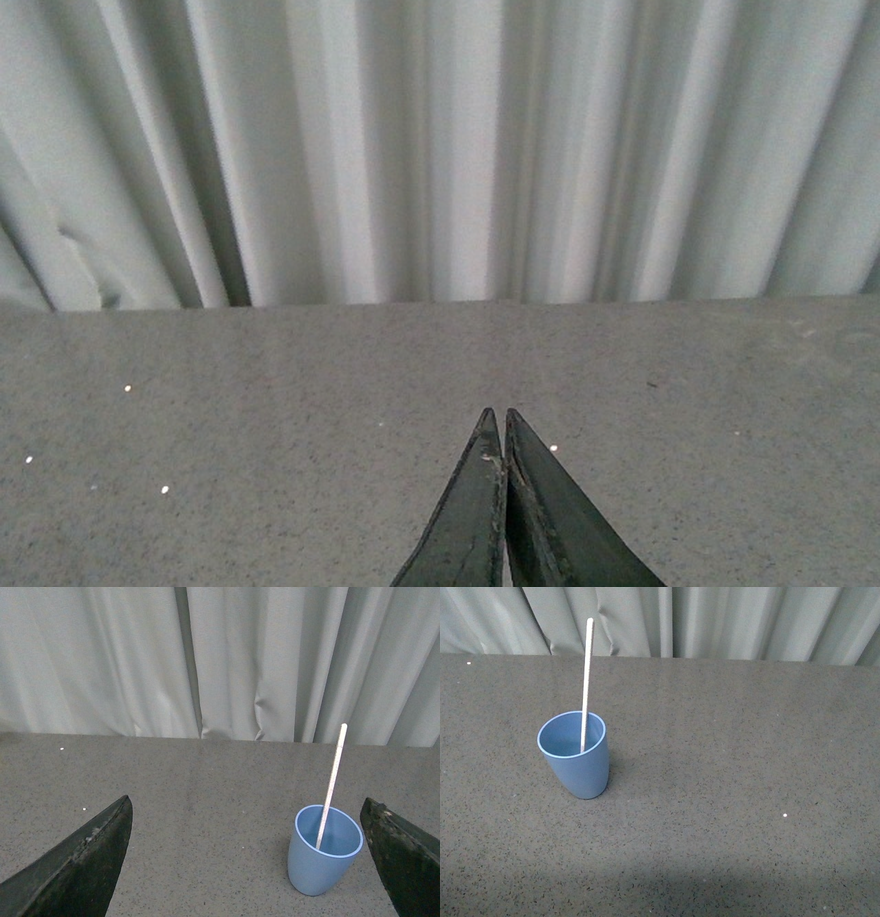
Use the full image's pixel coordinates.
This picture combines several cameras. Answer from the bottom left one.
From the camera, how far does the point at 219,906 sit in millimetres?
351

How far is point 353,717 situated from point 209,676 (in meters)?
0.387

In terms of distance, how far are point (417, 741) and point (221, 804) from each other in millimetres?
579

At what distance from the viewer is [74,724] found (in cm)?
64.4

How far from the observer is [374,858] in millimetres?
91

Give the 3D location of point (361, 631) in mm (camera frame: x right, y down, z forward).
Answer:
(288, -253, 554)

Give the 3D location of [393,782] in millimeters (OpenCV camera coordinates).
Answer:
(377, 58, 593)

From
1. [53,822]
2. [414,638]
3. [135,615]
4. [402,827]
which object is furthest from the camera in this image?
[414,638]

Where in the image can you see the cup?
[323, 851]

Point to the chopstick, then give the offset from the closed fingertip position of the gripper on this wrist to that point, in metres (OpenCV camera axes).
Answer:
(333,779), offset (0.120, 0.009, 0.214)

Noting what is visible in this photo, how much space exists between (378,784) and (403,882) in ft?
1.913

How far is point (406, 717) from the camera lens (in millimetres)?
697

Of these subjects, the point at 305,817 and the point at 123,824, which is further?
the point at 305,817

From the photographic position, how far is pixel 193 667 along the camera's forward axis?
58.3 cm

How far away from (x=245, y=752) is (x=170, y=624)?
0.318 meters

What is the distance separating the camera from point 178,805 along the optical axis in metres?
0.488

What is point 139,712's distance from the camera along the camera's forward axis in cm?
63.0

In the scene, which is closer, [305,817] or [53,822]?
[305,817]

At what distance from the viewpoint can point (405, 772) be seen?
62.7 centimetres
